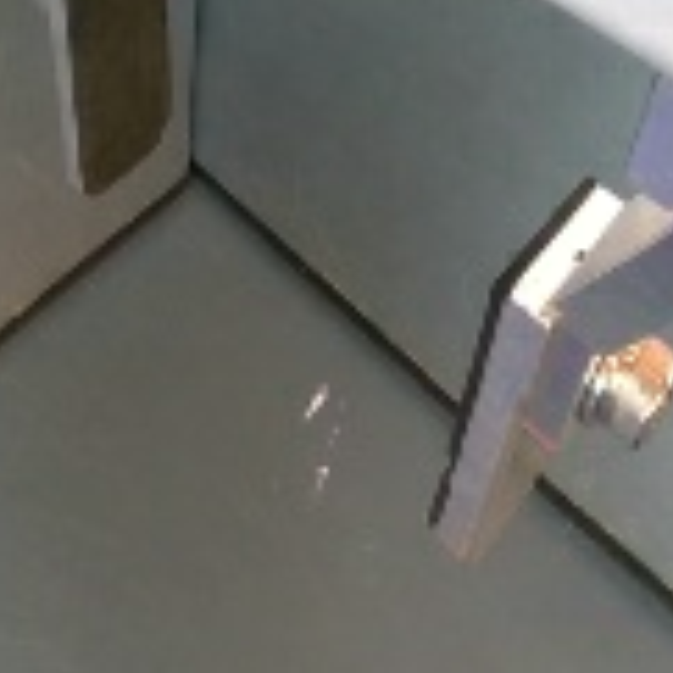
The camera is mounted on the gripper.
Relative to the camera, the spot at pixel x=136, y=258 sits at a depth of 41.5 cm.
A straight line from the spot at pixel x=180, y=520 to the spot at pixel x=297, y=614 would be 5.6 cm long.
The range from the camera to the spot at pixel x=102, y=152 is 16.5 cm.
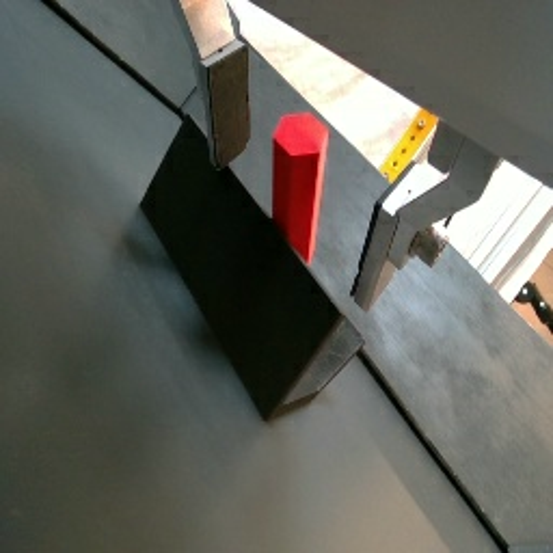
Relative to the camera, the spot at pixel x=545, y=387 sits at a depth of 36.1 cm.
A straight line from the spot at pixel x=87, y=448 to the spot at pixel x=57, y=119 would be 16.2 cm long.
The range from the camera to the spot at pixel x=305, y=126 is 13.6 cm.
